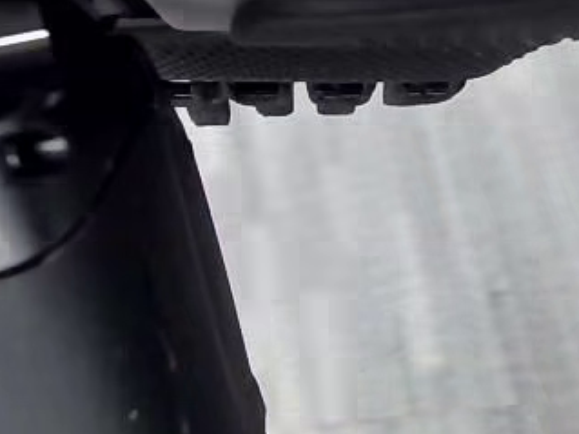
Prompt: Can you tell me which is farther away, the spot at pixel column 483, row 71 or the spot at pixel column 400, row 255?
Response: spot at pixel column 400, row 255

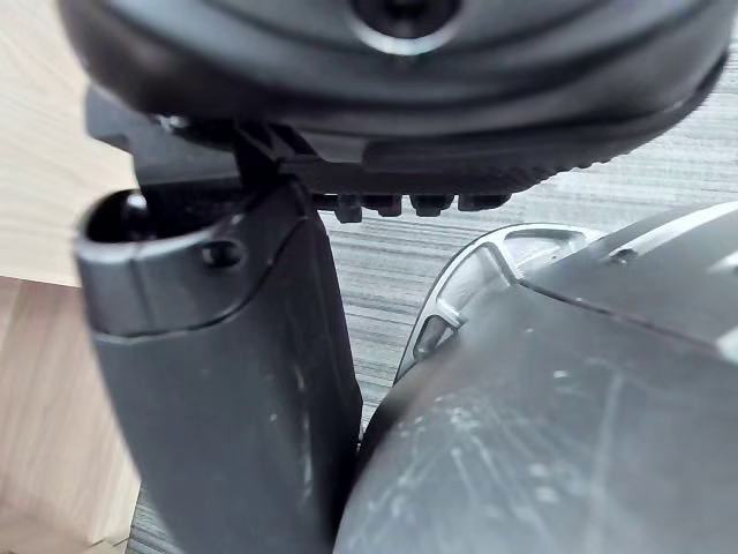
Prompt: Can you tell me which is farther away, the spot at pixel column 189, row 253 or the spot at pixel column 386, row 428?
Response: spot at pixel column 386, row 428

